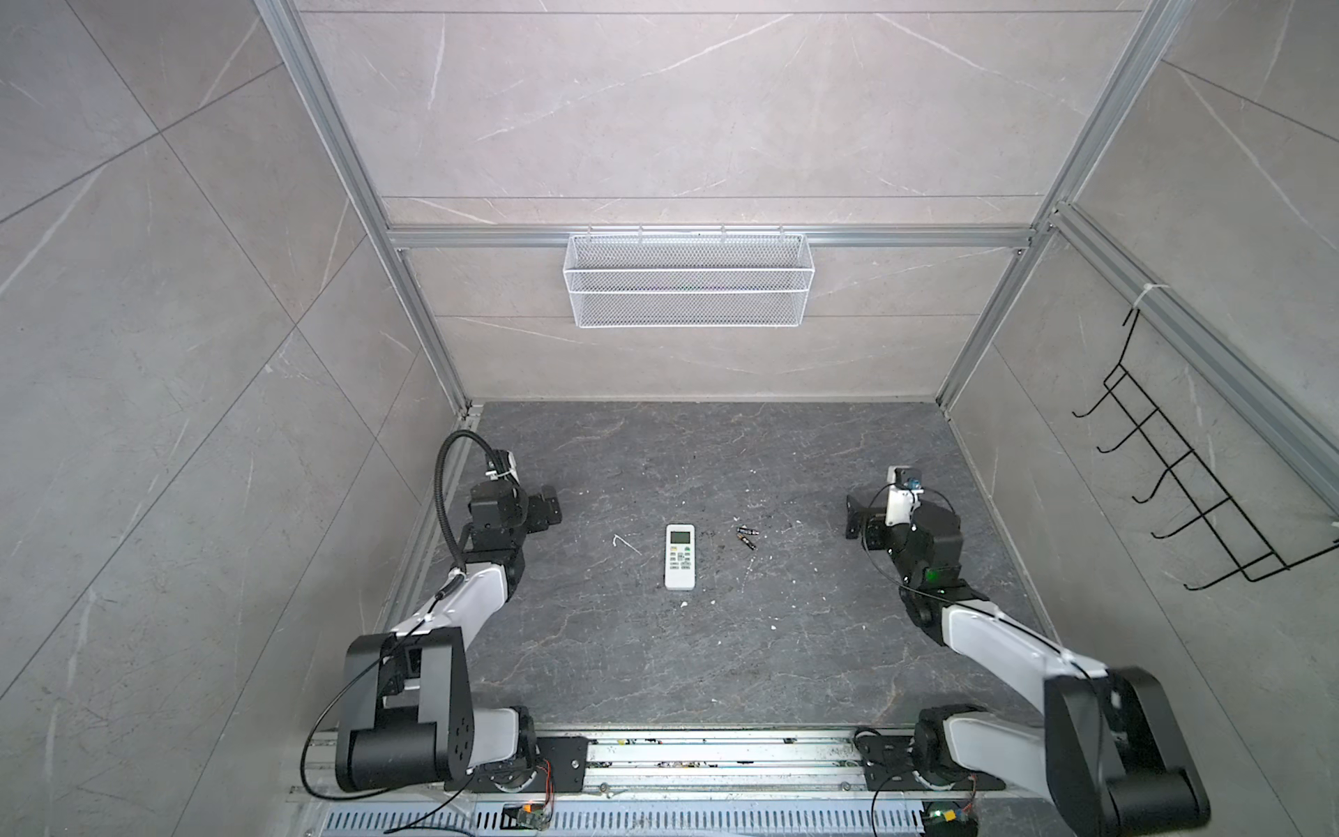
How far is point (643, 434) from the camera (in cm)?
116.2
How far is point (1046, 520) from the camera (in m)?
0.969
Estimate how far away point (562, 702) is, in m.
0.812
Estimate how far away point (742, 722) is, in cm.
79.2
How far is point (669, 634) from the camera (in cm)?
87.8
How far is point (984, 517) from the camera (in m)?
1.037
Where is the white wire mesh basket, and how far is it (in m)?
(645, 289), 0.896 m
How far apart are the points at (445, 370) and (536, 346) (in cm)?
22.4
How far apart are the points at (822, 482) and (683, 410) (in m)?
0.364
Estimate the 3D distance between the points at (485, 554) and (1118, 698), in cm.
70.0
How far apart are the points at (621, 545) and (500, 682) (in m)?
0.306
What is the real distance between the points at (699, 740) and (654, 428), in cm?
63.9
